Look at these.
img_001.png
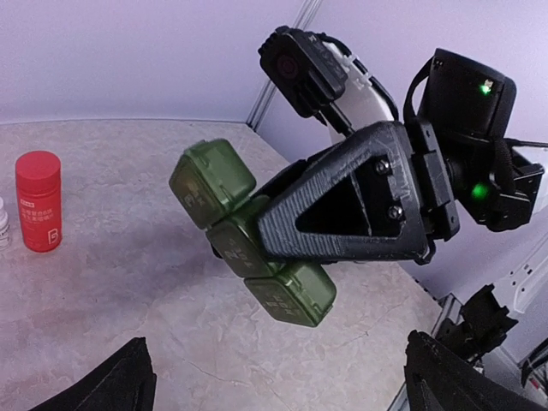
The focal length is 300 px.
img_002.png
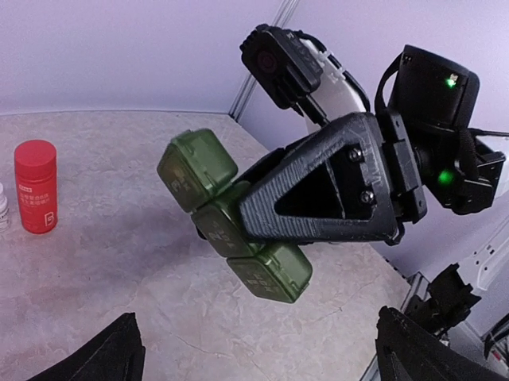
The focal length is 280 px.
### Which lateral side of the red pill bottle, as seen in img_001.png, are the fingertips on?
right

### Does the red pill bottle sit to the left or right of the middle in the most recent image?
left

